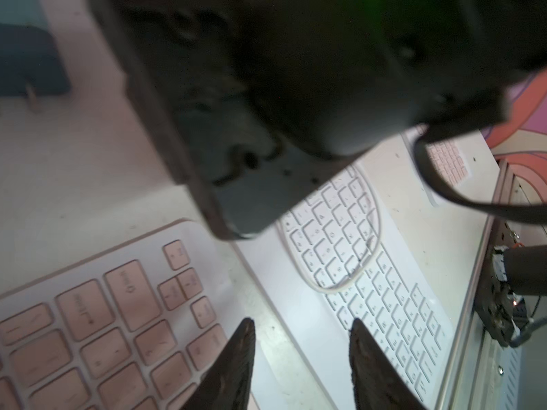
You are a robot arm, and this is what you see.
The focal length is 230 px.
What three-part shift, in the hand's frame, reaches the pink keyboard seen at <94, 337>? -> 9.2cm to the left, 0.9cm down and 0.3cm forward.
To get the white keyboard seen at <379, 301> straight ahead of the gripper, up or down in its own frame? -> Down.
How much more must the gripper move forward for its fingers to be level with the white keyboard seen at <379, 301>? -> 7.8cm.
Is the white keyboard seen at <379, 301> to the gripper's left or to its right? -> Right.
